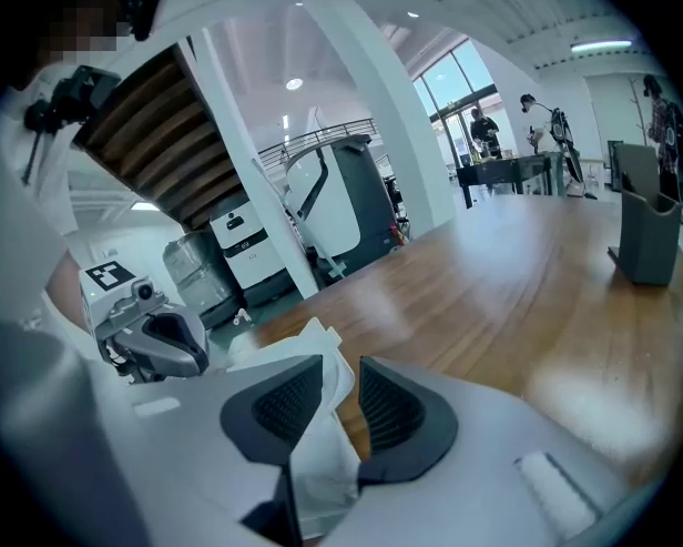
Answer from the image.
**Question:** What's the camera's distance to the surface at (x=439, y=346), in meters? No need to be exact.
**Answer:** 0.15m.

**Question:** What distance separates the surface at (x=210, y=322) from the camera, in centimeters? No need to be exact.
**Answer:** 159cm or so.

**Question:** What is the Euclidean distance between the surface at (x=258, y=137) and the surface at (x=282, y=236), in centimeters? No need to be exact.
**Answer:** Around 629cm, point to point.

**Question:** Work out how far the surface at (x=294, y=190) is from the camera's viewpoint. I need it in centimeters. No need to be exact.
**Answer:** Approximately 117cm.

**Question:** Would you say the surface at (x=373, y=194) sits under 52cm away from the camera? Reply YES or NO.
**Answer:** NO

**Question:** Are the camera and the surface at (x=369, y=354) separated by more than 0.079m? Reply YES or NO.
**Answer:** YES

